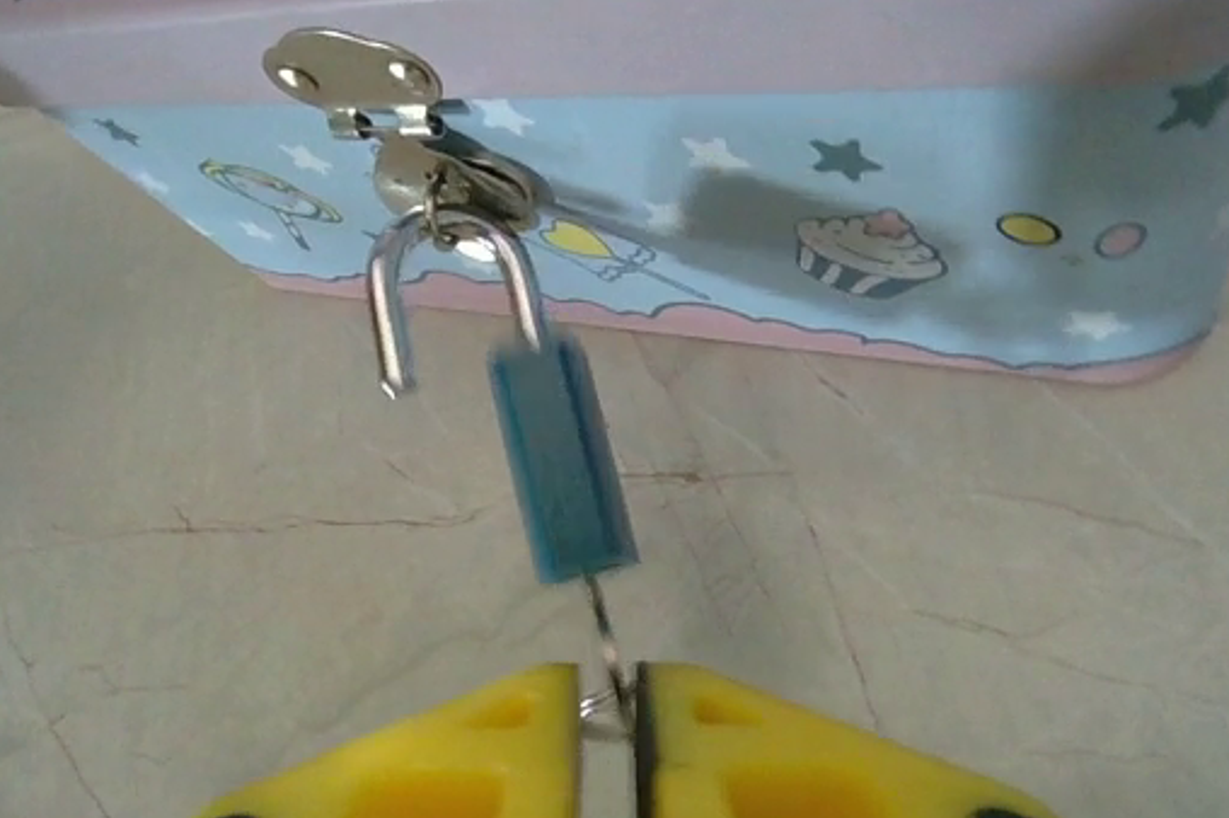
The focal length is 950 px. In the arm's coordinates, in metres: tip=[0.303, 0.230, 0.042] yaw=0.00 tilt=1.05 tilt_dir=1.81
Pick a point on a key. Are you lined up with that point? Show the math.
Key: pixel (601, 630)
Spot straight below the gripper: (710, 758)
Error right in the picture ≈ -0.013 m
Error up in the picture ≈ 0.016 m
Picture right, in the arm's axes = (cos(yaw), sin(yaw)) = (cos(0.00), sin(0.00)) = (1.000, 0.000)
Picture up, in the arm's axes = (-sin(yaw), cos(yaw)) = (0.000, 1.000)
Move = error right · picture right + error up · picture up = -0.013 · (1.000, 0.000) + 0.016 · (0.000, 1.000) = (-0.013, 0.016) m
Target = tip + move = (0.303, 0.230) + (-0.013, 0.016) = (0.290, 0.246) m
Length of the move = √((-0.013)² + 0.016²) = 0.021 m
Lined up (within 0.02 m)? 0.021 ≥ 0.02, so no
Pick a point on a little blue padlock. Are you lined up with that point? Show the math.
Little blue padlock: pixel (562, 461)
Spot straight below the gripper: (710, 758)
Error right in the picture ≈ -0.001 m
Error up in the picture ≈ 0.023 m
Picture right, in the arm's axes = (cos(yaw), sin(yaw)) = (cos(0.00), sin(0.00)) = (1.000, 0.000)
Picture up, in the arm's axes = (-sin(yaw), cos(yaw)) = (0.000, 1.000)
Move = error right · picture right + error up · picture up = -0.001 · (1.000, 0.000) + 0.023 · (0.000, 1.000) = (-0.001, 0.023) m
Target = tip + move = (0.303, 0.230) + (-0.001, 0.023) = (0.302, 0.253) m
Length of the move = √((-0.001)² + 0.023²) = 0.023 m
Lined up (within 0.02 m)? 0.023 ≥ 0.02, so no
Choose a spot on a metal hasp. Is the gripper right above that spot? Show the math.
Metal hasp: pixel (354, 73)
Spot straight below the gripper: (710, 758)
Error right in the picture ≈ -0.015 m
Error up in the picture ≈ 0.062 m
Picture right, in the arm's axes = (cos(yaw), sin(yaw)) = (cos(0.00), sin(0.00)) = (1.000, 0.000)
Picture up, in the arm's axes = (-sin(yaw), cos(yaw)) = (0.000, 1.000)
Move = error right · picture right + error up · picture up = -0.015 · (1.000, 0.000) + 0.062 · (0.000, 1.000) = (-0.015, 0.062) m
Target = tip + move = (0.303, 0.230) + (-0.015, 0.062) = (0.288, 0.292) m
Length of the move = √((-0.015)² + 0.062²) = 0.064 m
Lined up (within 0.02 m)? 0.064 ≥ 0.02, so no
